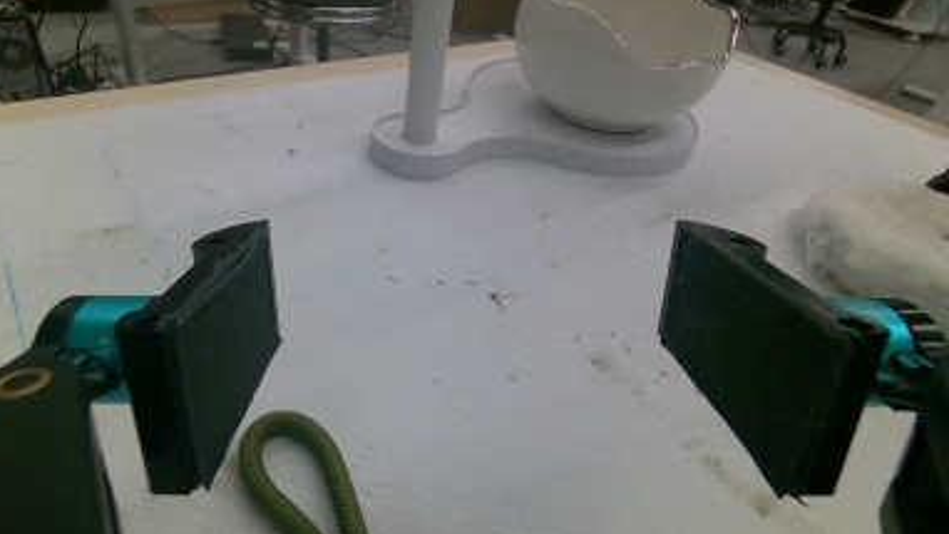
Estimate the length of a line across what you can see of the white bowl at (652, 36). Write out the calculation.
Real size: about 12.4 cm
Edges: (521, 8), (719, 74)
Size in the image = sqrt((719 - 521)^2 + (74 - 8)^2) = 209 px
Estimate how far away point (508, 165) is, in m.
0.337
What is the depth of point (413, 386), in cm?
19.8
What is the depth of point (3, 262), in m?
0.222
